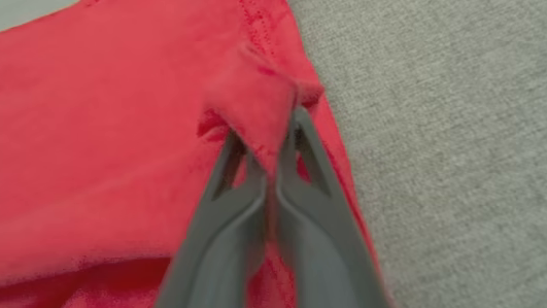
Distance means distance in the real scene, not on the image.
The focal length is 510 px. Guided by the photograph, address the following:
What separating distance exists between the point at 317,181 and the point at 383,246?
0.171ft

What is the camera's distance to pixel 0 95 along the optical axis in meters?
0.230

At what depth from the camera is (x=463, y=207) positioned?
0.129 metres

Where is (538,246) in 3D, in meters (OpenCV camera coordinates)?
(0.058, 0.020, 0.118)

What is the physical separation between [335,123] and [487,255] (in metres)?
0.053

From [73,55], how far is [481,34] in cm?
17.2

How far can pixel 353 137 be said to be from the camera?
0.151 metres

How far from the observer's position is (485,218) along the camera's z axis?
12.5cm

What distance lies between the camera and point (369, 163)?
14.4 cm

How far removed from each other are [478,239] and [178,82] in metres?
0.111

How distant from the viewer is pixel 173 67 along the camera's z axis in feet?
0.628

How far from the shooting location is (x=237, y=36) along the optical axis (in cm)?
18.7

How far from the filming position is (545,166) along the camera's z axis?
0.419 ft

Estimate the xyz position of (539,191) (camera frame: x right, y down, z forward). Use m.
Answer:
(0.063, 0.008, 0.125)

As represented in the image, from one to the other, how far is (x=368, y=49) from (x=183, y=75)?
0.067 m

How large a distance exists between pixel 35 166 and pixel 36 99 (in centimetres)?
4.3

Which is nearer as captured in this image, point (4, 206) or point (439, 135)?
point (439, 135)

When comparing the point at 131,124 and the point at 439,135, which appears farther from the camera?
the point at 131,124

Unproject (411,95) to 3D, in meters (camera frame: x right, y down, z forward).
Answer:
(0.041, -0.018, 0.153)

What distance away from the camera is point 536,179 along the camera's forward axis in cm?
12.6
